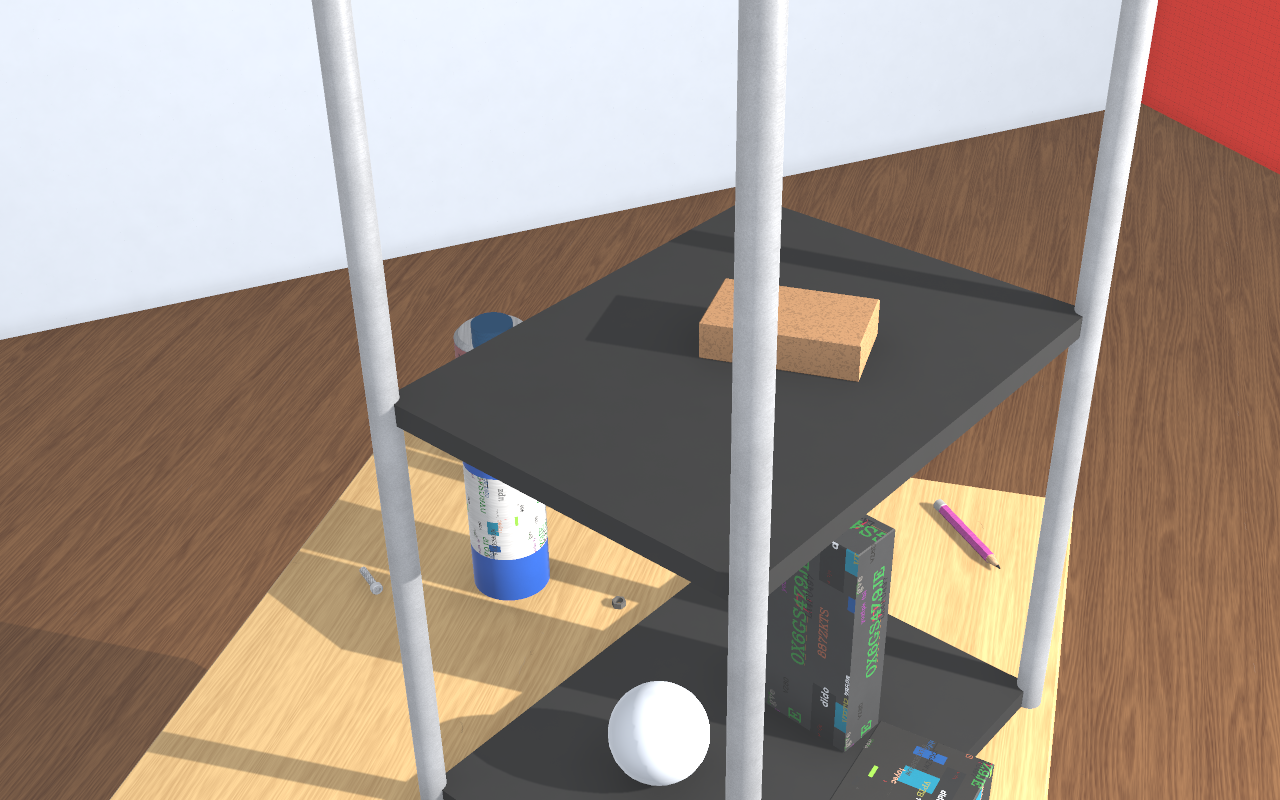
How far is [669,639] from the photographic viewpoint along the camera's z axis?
1127mm

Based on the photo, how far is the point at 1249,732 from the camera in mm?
2217

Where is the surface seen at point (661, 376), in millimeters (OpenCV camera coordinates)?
(12, -13, 864)

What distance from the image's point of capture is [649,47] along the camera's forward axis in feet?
11.551

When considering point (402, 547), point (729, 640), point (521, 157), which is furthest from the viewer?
point (521, 157)

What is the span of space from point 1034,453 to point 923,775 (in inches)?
82.02

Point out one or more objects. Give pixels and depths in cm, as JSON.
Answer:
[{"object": "bolt", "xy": [371, 581], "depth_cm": 120.1}, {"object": "ball", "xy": [659, 733], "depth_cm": 96.8}]

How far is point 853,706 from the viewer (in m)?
1.012

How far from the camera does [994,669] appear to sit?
1.094 meters

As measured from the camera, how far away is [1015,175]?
3.835 meters

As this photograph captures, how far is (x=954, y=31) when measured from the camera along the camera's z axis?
384.7cm

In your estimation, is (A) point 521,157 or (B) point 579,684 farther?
(A) point 521,157

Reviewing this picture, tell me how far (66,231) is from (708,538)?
2762 mm

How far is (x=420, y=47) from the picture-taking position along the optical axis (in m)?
3.297

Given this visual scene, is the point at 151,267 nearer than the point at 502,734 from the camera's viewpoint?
No

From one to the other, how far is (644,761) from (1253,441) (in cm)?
218.6

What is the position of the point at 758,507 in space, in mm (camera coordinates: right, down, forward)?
(52, 47, 672)

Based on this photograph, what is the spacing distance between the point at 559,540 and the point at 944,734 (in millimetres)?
362
